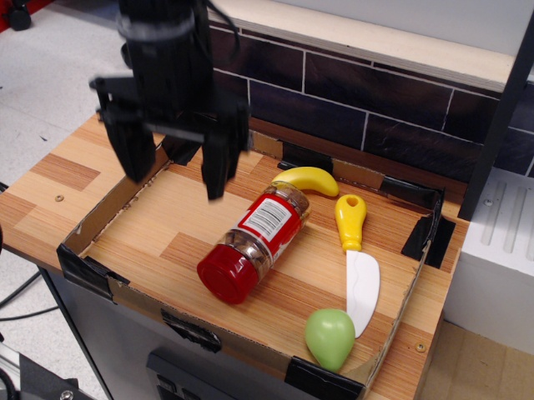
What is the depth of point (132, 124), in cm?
31.2
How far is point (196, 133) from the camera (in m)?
0.30
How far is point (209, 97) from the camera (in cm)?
28.9
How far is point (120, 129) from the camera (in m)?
0.30
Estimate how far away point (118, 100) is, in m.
0.31
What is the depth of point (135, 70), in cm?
27.5
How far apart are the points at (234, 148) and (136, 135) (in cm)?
6.8
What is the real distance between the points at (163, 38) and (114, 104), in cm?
7.2
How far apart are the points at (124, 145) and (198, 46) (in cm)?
7.8
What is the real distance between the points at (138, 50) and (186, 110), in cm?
4.0
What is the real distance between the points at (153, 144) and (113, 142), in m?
0.03
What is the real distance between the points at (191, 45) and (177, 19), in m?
0.02
